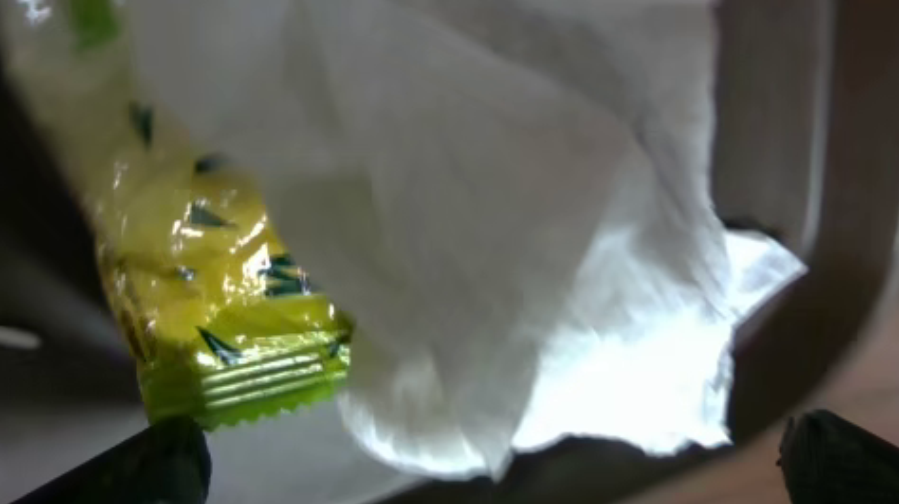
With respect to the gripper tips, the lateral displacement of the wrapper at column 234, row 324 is 1.5 in left.
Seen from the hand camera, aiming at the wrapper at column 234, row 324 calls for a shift up.
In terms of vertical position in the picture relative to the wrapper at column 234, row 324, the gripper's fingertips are further down.
